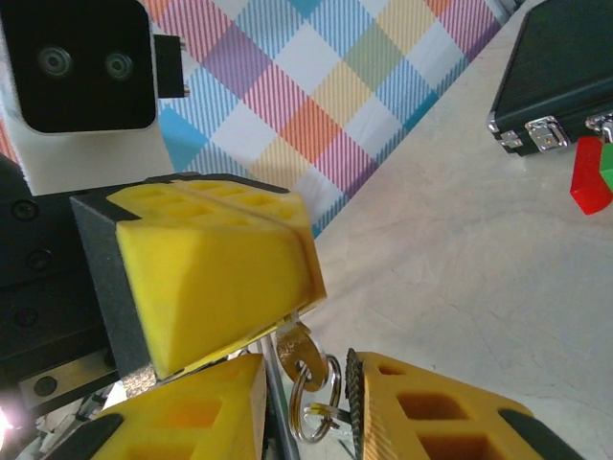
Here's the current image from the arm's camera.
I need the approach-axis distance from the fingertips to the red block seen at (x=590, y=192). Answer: 8.7 in forward.
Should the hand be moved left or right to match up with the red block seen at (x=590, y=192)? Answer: The answer is right.
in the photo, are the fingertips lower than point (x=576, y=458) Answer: No.
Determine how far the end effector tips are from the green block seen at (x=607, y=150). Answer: Around 13.4 in, I'd say.
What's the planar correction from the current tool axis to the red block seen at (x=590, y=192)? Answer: The gripper should go 9.2 in right and 1.3 in down.
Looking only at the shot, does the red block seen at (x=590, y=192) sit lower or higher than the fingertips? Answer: In the shot, the red block seen at (x=590, y=192) appears higher than the fingertips.
